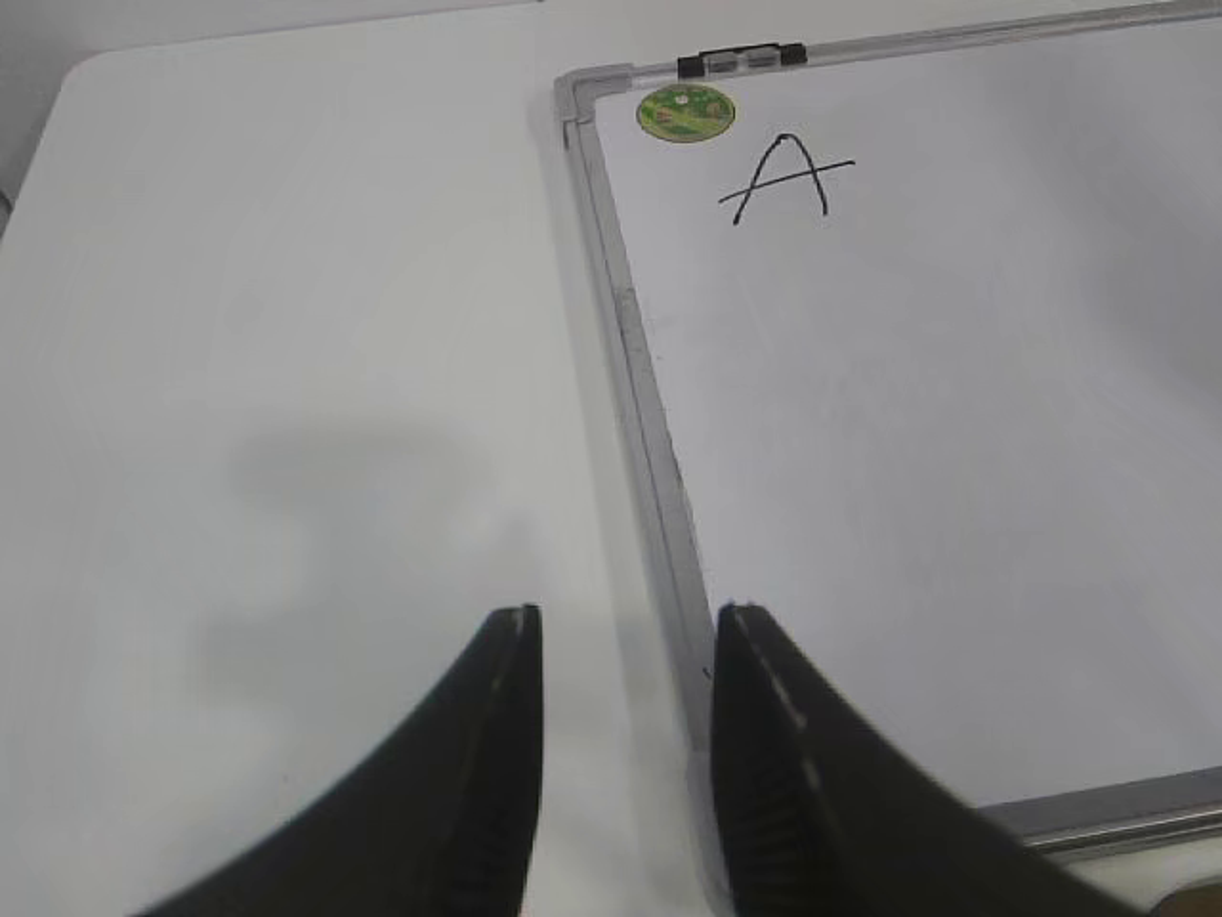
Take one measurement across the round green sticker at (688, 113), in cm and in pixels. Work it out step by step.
Actual span ≈ 5.4 cm
Endpoints: (638, 113), (734, 113)
Span in pixels = 734 − 638 = 96 px
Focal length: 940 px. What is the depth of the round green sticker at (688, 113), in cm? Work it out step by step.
Distance from the camera = focal length × actual span / span in pixels = 940 × 5.4 / 96 = 52.9 cm
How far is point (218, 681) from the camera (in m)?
0.340
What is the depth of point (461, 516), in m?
0.378
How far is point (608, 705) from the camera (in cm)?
32.7
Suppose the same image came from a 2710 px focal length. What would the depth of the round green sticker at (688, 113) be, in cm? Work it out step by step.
Distance from the camera = focal length × actual span / span in pixels = 2710 × 5.4 / 96 = 152.4 cm
